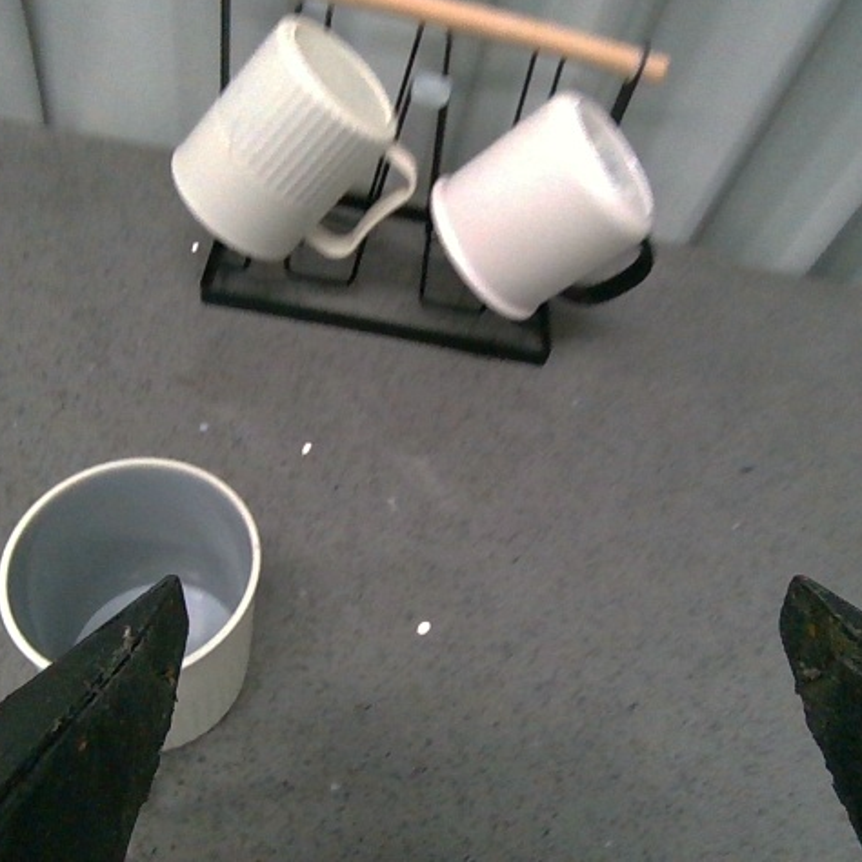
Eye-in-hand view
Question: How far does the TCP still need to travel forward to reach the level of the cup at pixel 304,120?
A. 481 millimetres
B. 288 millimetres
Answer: B

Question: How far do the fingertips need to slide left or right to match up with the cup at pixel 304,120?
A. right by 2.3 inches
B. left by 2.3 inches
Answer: B

